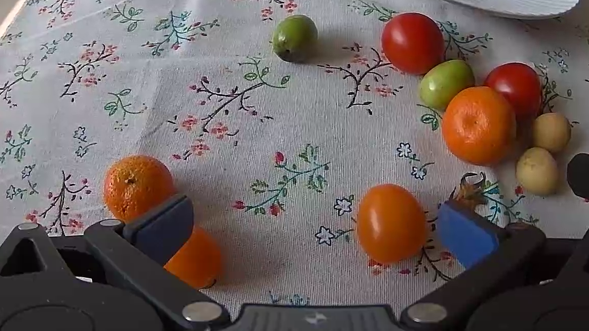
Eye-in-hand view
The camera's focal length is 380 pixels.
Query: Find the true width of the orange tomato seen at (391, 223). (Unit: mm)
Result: 31 mm
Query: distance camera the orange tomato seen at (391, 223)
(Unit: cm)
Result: 15.5 cm
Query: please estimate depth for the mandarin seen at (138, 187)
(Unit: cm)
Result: 16.0 cm
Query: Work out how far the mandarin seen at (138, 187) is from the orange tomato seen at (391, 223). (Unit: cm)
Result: 11.5 cm
